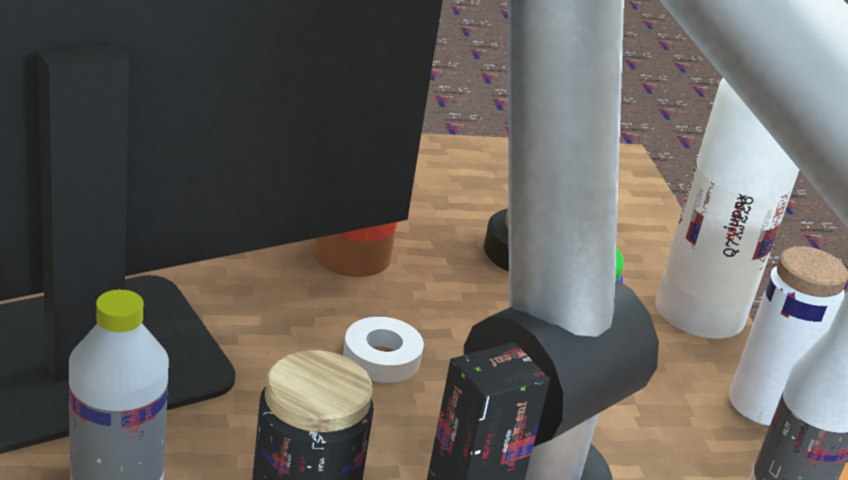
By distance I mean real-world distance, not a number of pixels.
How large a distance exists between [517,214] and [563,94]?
0.301 ft

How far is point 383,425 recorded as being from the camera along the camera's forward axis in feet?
3.262

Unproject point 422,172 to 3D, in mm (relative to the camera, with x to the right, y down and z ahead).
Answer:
(-2, -74, 1353)

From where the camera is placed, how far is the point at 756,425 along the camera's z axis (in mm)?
1063

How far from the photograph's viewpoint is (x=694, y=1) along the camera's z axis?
657 mm

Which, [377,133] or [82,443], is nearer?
[82,443]

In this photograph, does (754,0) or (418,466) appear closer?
(754,0)

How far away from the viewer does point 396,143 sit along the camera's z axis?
1059mm

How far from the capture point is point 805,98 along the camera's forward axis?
0.621 meters

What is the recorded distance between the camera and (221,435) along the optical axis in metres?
0.957

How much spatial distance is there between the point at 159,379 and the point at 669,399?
18.23 inches

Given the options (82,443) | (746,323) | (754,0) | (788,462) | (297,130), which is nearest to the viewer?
(754,0)

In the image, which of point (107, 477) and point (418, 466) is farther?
point (418, 466)

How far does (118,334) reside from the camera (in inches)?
32.03

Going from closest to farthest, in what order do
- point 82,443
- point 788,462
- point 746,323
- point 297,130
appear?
point 82,443, point 788,462, point 297,130, point 746,323

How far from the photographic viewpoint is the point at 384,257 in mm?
1170

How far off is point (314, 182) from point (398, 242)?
210mm

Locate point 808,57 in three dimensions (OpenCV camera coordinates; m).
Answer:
(0.193, -0.091, 0.621)

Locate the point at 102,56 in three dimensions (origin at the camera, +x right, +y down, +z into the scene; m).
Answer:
(-0.220, -0.126, 0.848)

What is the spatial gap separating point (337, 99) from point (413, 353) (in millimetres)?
223

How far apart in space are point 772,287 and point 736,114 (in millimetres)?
154

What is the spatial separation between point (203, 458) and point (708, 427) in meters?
0.424

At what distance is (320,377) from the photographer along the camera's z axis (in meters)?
0.850
